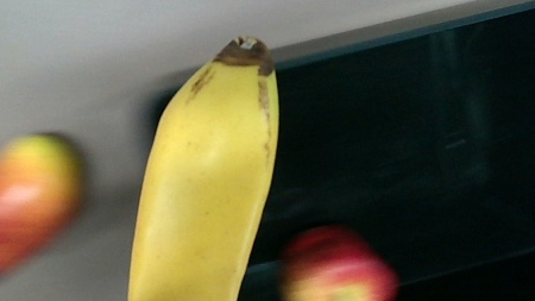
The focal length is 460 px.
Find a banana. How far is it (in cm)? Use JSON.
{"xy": [195, 242], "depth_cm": 13.3}
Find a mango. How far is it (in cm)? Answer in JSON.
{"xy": [4, 211], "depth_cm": 28.0}
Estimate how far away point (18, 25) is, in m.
0.291
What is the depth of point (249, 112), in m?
0.125
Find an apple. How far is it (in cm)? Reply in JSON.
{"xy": [338, 280], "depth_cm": 30.9}
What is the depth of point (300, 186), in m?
0.353
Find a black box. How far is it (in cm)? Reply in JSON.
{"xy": [491, 277], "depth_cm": 38.2}
